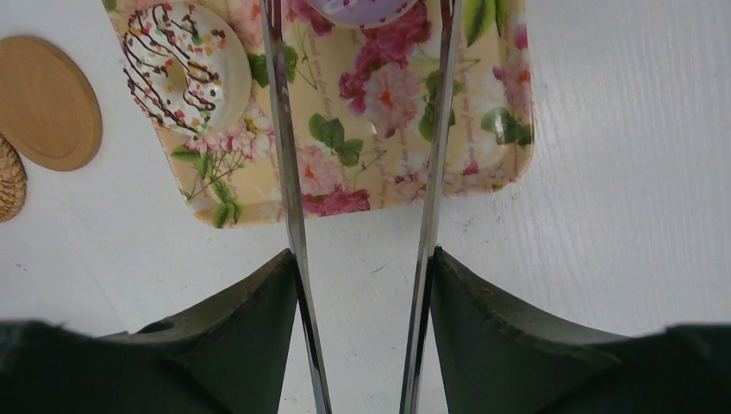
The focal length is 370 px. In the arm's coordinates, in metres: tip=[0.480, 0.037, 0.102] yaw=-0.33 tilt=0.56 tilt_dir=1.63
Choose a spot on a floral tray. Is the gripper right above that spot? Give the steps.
Floral tray: pixel (379, 173)
Going straight down, the gripper lands at: (391, 200)
Error right in the image ≈ -0.009 m
Error up in the image ≈ 0.011 m
Image right, in the arm's axes = (cos(yaw), sin(yaw)) = (cos(-0.33), sin(-0.33)) = (0.946, -0.324)
Image up, in the arm's axes = (-sin(yaw), cos(yaw)) = (0.324, 0.946)
Move = error right × image right + error up × image up = -0.009 × (0.946, -0.324) + 0.011 × (0.324, 0.946) = (-0.005, 0.013) m
Goal = tip + move = (0.480, 0.037) + (-0.005, 0.013) = (0.475, 0.050) m
Distance to move = √((-0.005)² + 0.013²) = 0.014 m
Lined up (within 0.02 m)? 0.014 < 0.02, so yes
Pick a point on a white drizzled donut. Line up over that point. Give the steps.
White drizzled donut: pixel (177, 64)
Going straight down, the gripper lands at: (391, 200)
Error right in the image ≈ -0.110 m
Error up in the image ≈ 0.072 m
Image right, in the arm's axes = (cos(yaw), sin(yaw)) = (cos(-0.33), sin(-0.33)) = (0.946, -0.324)
Image up, in the arm's axes = (-sin(yaw), cos(yaw)) = (0.324, 0.946)
Move = error right × image right + error up × image up = -0.110 × (0.946, -0.324) + 0.072 × (0.324, 0.946) = (-0.081, 0.104) m
Goal = tip + move = (0.480, 0.037) + (-0.081, 0.104) = (0.399, 0.141) m
Distance to move = √((-0.081)² + 0.104²) = 0.132 m
Lined up before the move (within 0.02 m)? 0.132 ≥ 0.02, so no
